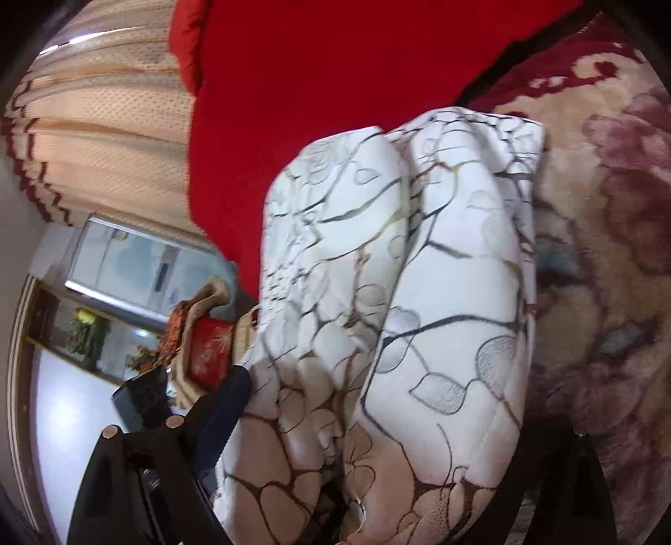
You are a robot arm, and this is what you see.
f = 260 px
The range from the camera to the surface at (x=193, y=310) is 39.8in.
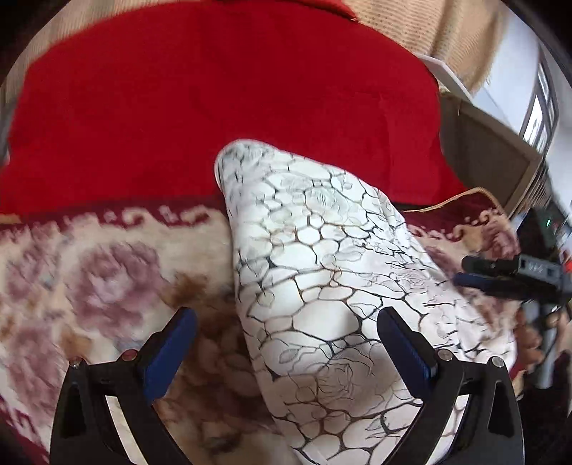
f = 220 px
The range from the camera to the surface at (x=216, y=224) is 11.9in.
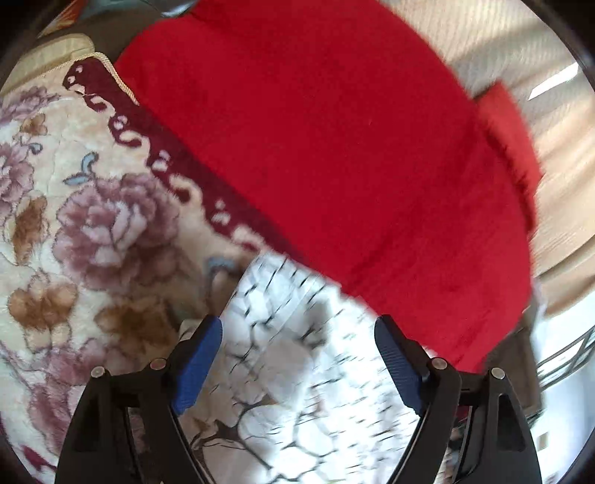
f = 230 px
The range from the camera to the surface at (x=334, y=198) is 13.9in.
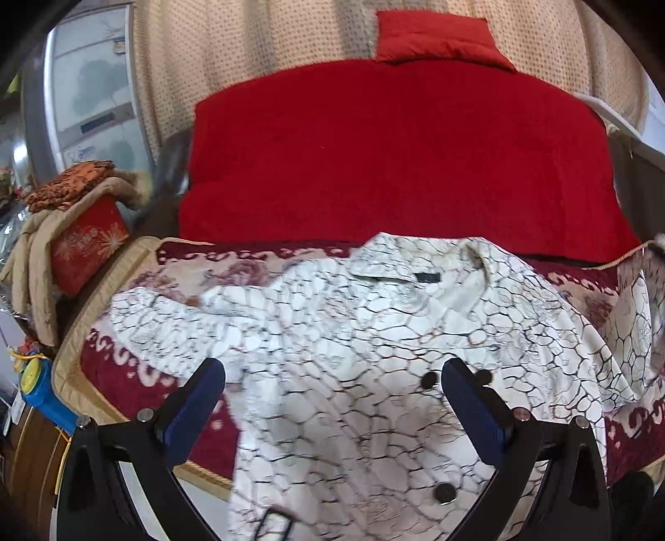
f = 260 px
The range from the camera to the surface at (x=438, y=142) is 19.1in.
